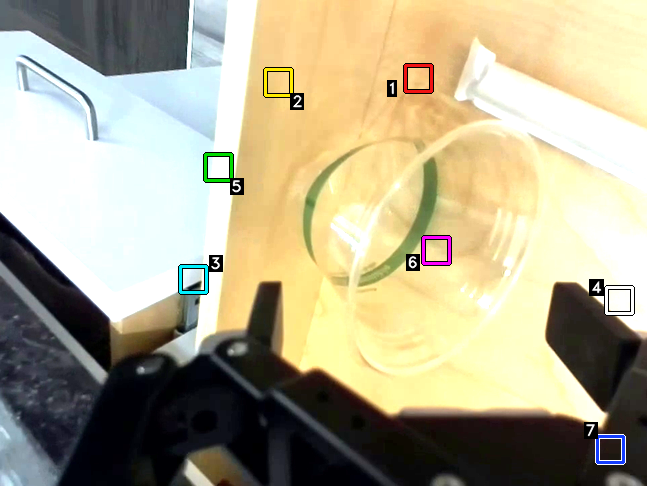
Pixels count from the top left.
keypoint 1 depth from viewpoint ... 0.21 m
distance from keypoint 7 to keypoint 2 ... 0.14 m
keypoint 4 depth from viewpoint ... 0.20 m
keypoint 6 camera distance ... 0.24 m
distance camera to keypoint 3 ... 0.27 m
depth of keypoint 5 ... 0.18 m
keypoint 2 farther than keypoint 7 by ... 0.10 m
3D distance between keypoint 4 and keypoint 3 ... 0.20 m
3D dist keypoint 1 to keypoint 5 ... 0.09 m
